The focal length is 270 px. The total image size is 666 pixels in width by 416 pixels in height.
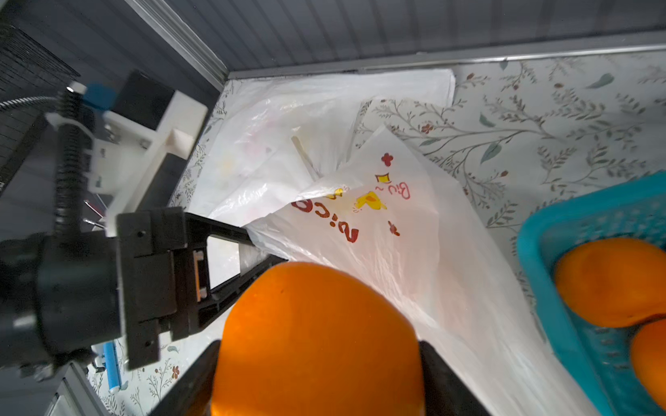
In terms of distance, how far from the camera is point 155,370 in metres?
0.474

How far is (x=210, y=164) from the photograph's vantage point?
1.903 ft

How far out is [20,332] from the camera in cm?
11.5

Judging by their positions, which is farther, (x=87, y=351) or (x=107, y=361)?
(x=107, y=361)

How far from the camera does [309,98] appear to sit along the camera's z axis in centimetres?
49.4

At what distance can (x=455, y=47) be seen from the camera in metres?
0.436

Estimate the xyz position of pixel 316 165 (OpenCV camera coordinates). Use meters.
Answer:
(-0.029, -0.067, 0.460)

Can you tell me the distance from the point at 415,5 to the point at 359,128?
0.182m

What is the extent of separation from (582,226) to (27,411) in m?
0.974

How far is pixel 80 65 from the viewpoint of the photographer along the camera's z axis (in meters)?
0.517

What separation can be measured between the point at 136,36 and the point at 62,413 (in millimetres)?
764

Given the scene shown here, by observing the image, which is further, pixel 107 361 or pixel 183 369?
pixel 107 361

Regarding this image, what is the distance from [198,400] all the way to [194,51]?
0.800 meters

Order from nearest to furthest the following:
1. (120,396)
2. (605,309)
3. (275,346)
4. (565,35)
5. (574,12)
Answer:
(275,346), (605,309), (574,12), (565,35), (120,396)

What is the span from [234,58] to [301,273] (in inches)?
30.02

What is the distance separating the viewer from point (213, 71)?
2.371ft

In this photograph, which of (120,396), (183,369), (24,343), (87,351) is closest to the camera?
(24,343)

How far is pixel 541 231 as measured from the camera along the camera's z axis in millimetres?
213

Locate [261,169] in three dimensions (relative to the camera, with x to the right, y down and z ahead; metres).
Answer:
(-0.134, -0.066, 0.499)

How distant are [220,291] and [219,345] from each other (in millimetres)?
87

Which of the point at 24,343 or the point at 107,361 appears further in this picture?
the point at 107,361

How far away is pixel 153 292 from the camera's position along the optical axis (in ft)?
0.395

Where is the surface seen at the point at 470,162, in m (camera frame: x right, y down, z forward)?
(0.177, -0.055, 0.356)
